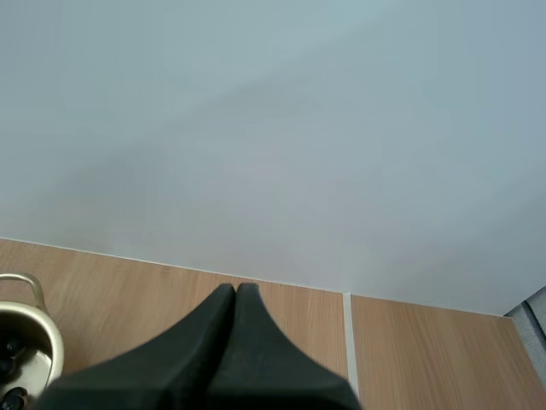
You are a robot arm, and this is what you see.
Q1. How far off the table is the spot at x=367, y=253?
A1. 10.2cm.

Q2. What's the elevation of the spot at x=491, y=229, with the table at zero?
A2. 18.0cm.

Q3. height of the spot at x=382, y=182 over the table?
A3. 22.3cm.

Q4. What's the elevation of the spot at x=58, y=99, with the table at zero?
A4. 25.7cm.

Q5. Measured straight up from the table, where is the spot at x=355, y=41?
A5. 35.5cm.

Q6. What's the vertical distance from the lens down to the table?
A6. 43.6cm.

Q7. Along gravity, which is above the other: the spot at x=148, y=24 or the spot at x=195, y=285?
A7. The spot at x=148, y=24.

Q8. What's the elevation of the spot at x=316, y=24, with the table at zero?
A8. 36.1cm.

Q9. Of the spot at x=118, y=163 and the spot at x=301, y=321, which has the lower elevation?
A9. The spot at x=301, y=321.

